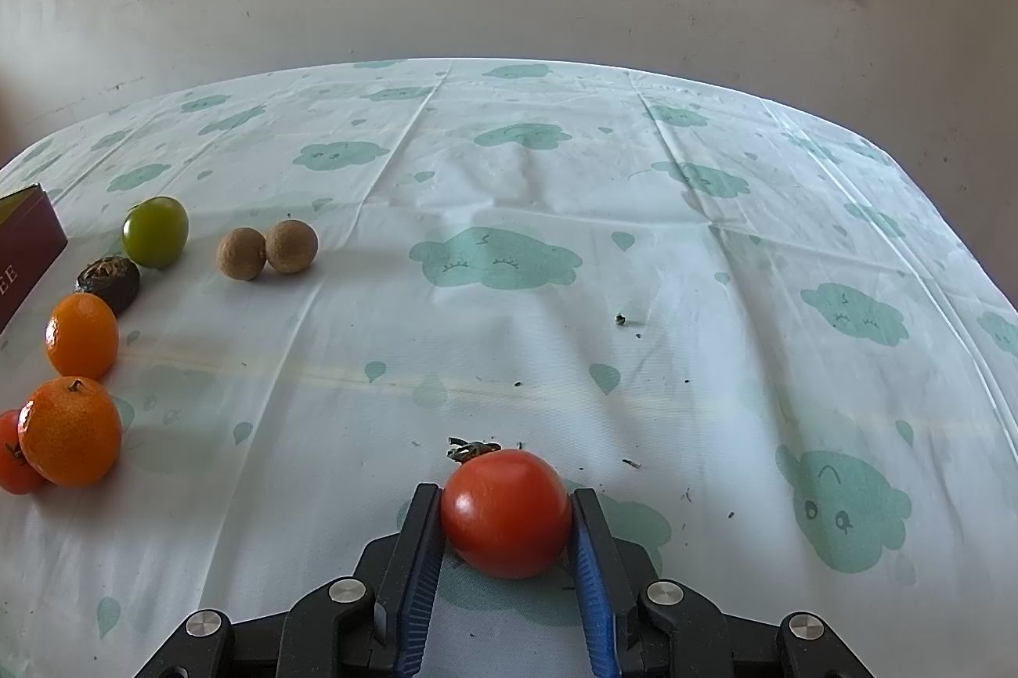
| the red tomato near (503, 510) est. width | 1.1 in. |
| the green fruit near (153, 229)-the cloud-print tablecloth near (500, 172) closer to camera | The green fruit. |
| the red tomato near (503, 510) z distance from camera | 3.9 in. |
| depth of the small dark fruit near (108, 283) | 6.4 in. |
